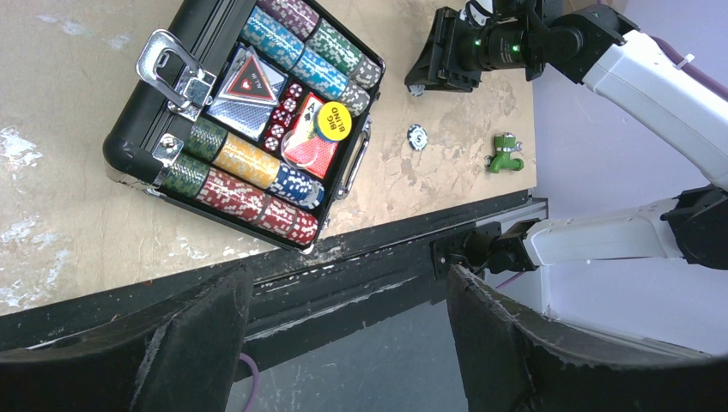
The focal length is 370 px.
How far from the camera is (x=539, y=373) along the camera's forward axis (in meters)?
0.069

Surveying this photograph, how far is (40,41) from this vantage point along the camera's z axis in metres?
0.333

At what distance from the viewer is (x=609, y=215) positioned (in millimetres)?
496

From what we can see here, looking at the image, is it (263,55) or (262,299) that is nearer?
(263,55)

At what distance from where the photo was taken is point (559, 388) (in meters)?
0.062

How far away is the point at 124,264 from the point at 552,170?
0.839 m

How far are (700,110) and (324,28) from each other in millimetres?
409

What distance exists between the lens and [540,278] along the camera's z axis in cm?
87.5

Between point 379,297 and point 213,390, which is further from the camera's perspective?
point 379,297

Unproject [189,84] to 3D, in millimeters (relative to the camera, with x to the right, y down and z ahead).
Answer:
(-89, -61, 181)

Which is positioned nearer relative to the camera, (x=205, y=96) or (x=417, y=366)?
(x=205, y=96)

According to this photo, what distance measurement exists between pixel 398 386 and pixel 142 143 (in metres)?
0.569

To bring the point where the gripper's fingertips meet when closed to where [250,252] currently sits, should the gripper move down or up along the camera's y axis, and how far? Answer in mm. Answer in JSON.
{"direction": "down", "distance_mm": 31}

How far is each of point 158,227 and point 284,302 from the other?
182mm

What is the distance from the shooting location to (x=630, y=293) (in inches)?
29.76

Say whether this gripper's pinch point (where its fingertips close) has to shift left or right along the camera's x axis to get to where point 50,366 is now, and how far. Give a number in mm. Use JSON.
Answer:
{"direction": "left", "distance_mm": 37}

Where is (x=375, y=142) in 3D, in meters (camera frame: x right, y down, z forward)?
(0.009, -0.102, 0.571)

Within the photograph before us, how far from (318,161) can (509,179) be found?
19.09 inches

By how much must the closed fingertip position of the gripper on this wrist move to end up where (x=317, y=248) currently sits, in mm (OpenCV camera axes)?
(-66, 31, 372)

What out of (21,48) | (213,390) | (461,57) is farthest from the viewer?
(461,57)

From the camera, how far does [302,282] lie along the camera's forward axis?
0.505 metres

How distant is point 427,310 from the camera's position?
0.648 metres

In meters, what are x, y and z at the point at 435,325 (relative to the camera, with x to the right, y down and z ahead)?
(0.119, 0.210, 0.662)

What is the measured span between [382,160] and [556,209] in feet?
1.670

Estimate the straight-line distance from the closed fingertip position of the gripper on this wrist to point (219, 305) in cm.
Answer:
5.4

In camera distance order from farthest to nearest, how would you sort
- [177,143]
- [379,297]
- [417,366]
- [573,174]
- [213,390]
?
[573,174], [417,366], [379,297], [177,143], [213,390]

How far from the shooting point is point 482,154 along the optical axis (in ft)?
2.404
